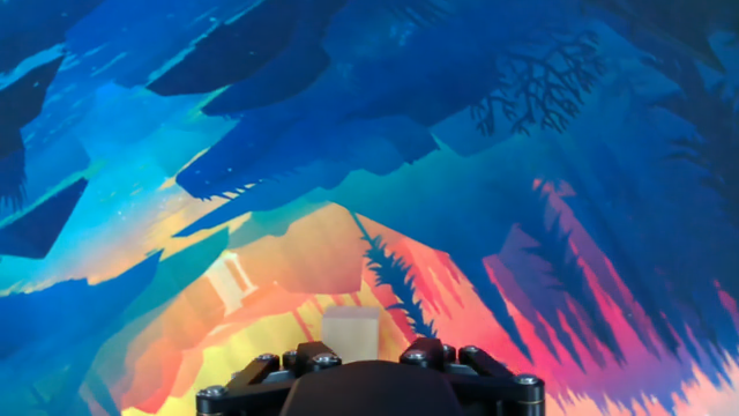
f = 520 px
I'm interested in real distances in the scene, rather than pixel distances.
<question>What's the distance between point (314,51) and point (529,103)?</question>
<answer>Approximately 12.2 centimetres.</answer>
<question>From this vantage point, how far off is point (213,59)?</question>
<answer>The depth is 29.3 centimetres.</answer>
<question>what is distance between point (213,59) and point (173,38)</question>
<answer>It's about 2.5 centimetres.</answer>
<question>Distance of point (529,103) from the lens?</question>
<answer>Close to 28.8 centimetres.</answer>
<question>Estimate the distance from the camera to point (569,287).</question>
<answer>About 29.1 centimetres.</answer>
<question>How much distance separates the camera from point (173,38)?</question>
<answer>29.3 centimetres from the camera.</answer>
